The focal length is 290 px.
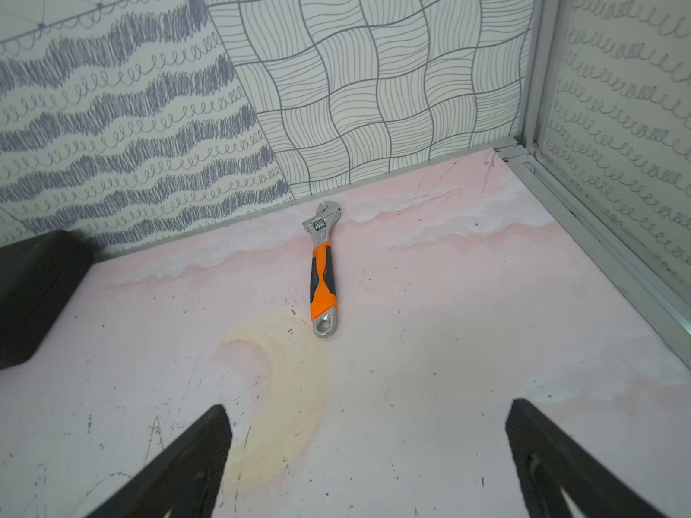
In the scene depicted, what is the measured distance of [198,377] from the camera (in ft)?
1.01

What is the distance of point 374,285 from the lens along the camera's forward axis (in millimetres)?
322

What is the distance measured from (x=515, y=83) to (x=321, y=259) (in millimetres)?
370

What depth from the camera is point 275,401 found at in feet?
0.89

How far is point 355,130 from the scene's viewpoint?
42.6 centimetres

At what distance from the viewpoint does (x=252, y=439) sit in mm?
255

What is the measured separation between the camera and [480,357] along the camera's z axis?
24.4cm

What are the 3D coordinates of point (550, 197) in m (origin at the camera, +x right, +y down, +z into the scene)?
(0.253, -0.070, 0.339)

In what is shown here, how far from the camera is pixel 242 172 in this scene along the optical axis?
45.6 centimetres

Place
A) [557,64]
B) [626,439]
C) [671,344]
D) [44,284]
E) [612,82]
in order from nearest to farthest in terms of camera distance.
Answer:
[626,439], [671,344], [612,82], [557,64], [44,284]

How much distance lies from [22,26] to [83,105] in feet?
0.25

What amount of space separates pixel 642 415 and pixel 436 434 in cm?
14.2

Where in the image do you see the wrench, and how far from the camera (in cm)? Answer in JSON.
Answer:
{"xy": [323, 269], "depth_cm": 33.7}

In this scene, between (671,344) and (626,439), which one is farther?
(671,344)

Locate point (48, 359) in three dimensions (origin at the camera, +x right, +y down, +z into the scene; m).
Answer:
(-0.364, 0.115, 0.385)

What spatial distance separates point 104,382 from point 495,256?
1.462 feet

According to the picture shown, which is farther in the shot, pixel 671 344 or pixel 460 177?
pixel 460 177

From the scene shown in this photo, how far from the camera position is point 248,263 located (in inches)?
15.85
